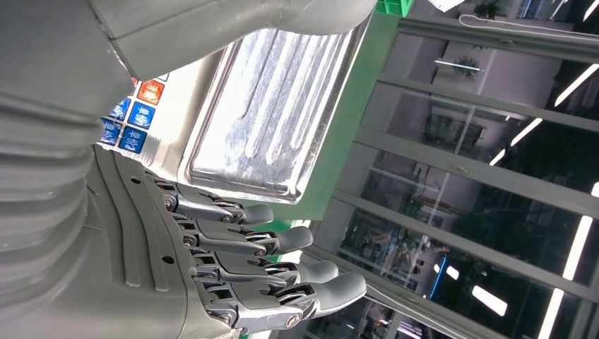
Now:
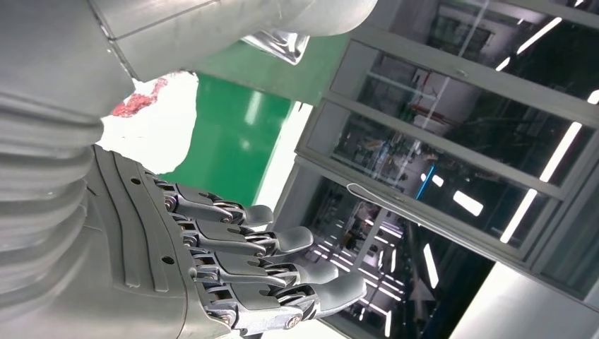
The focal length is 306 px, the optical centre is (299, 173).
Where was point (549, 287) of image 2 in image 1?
out of view
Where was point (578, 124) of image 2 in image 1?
[589, 218]
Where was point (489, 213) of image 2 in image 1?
[514, 316]
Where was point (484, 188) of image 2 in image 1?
[504, 284]
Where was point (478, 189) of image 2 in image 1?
[498, 285]
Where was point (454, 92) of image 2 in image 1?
[456, 184]
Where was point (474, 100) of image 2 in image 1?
[477, 191]
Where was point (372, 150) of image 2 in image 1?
[380, 243]
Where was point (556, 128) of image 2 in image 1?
[567, 222]
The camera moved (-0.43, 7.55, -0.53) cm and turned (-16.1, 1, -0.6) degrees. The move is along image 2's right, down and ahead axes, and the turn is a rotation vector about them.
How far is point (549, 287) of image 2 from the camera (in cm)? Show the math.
Same point in image 1: out of view, so can't triangulate
Depth ~ 226.4 cm
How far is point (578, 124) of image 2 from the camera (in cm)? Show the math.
Same point in image 1: (589, 218)
Lens distortion: small
Corrected for the turn = (589, 218) rotated by (16.1, -1, 0.6) degrees = (578, 134)
Shift in y = 134 - 124 = 10 px
Pixels from centre = 134 - 173 = -39 px
Depth = (focal length * move down - pixels from centre * move ahead) / shift = (306 * 7.55 - (-39) * (-0.53)) / 10 = (2310.3 - 20.67) / 10 = 2289.63 / 10 = 229.0 cm
